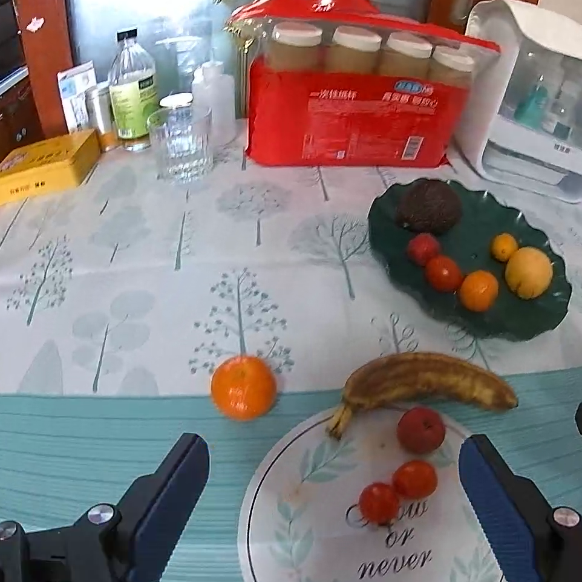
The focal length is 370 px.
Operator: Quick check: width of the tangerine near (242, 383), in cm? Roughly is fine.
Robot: 5 centimetres
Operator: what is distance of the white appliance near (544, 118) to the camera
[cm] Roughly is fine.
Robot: 42 centimetres
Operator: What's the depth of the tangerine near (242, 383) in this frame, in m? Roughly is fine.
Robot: 0.24 metres
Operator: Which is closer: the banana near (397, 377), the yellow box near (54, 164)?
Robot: the banana
